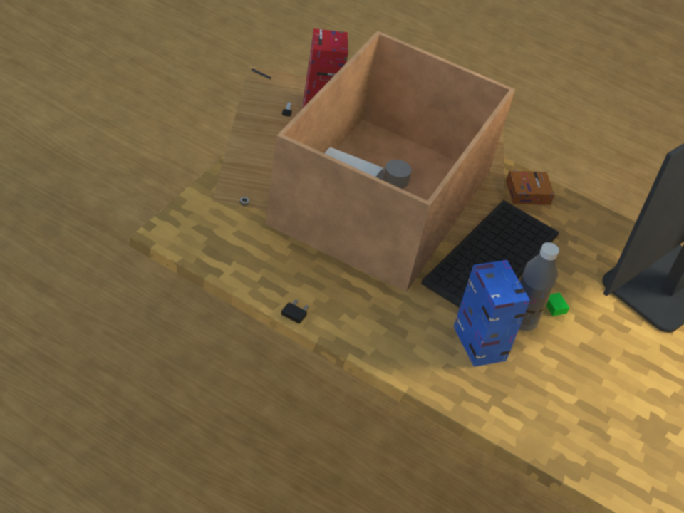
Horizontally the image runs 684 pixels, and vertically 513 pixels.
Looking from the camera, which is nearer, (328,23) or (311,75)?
(311,75)

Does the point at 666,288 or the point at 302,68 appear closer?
the point at 666,288

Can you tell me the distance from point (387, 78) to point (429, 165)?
0.642 ft

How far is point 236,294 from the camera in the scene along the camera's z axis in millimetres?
2021

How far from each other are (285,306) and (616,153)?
1.86 metres

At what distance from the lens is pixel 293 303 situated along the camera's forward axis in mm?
2014

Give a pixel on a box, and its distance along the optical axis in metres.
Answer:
(529,187), 2.290 metres

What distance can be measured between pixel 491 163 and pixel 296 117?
1.701 ft

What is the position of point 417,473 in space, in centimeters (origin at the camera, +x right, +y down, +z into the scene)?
(17.3, 49.9, 262.0)

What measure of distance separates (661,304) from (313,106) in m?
0.75

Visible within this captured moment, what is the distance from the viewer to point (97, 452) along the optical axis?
253.7cm

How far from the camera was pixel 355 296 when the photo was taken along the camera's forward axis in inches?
81.02

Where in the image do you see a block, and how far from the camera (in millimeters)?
[557,304], 2090 millimeters

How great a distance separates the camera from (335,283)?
207.3 cm

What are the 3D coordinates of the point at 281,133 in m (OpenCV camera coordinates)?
(-0.106, -0.216, 2.002)

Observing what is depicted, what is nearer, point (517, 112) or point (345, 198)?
point (345, 198)

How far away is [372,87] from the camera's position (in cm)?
234.5

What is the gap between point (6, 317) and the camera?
2.77 metres

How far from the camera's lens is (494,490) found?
2617 mm
